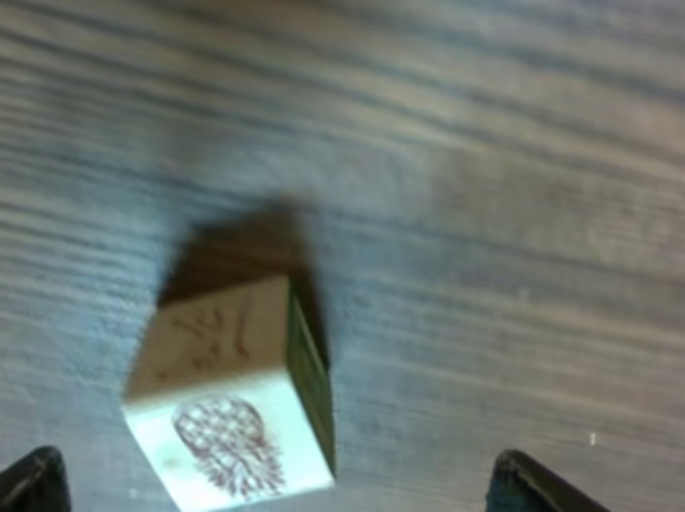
Prompt: How far forward along the gripper's axis does the red drawing seen at (x=216, y=422) sit relative to the gripper's fingertips?
Response: 0.014 meters

Prompt: Give the lateral move that would center the gripper on the red drawing seen at (x=216, y=422).
Response: left 0.010 meters

